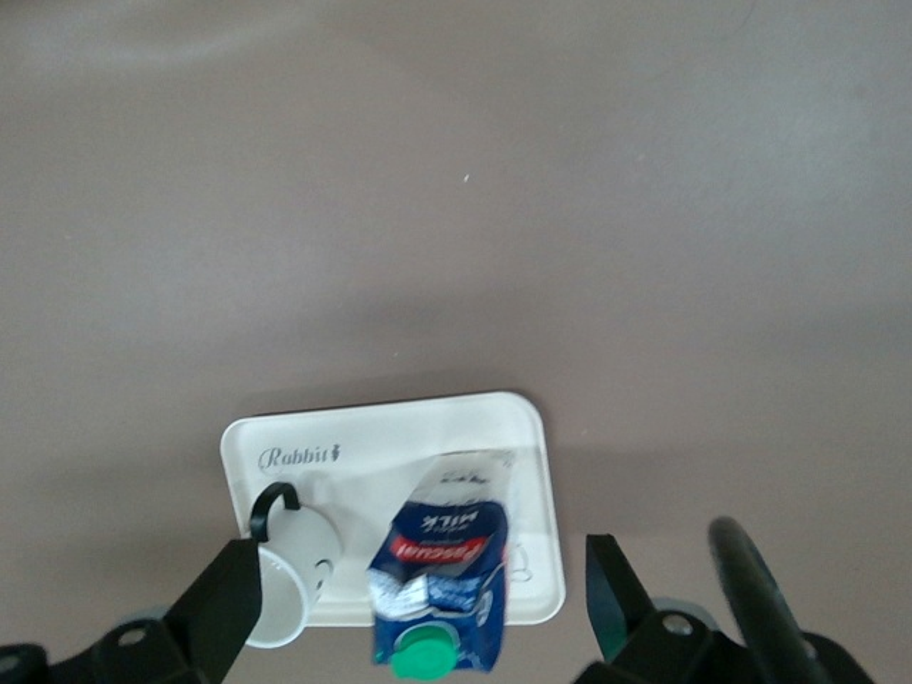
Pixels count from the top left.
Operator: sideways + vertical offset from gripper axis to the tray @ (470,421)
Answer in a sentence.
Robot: The alignment correction needed for the tray @ (470,421) in the end effector's frame is 2.4 centimeters right and 4.3 centimeters down.
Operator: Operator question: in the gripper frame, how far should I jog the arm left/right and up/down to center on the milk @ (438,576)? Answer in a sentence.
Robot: Aligning the claw with the milk @ (438,576) in the gripper's own frame takes 0.1 centimeters right and 7.9 centimeters down.
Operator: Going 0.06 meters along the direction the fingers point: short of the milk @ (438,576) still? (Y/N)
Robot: Y
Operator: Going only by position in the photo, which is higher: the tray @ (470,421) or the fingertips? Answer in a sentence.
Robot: In the photo, the tray @ (470,421) appears higher than the fingertips.
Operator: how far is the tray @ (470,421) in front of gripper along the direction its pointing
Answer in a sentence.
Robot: The forward offset of the tray @ (470,421) from the gripper's fingertips along the approach axis is 31.0 centimeters.
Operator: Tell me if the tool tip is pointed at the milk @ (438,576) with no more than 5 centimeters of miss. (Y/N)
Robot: N
